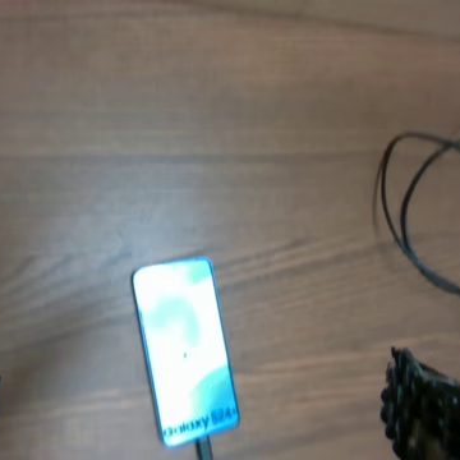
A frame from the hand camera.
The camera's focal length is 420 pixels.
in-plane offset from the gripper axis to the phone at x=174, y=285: 0.7 inches to the left and 5.5 inches down
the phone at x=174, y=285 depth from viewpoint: 14.9 inches
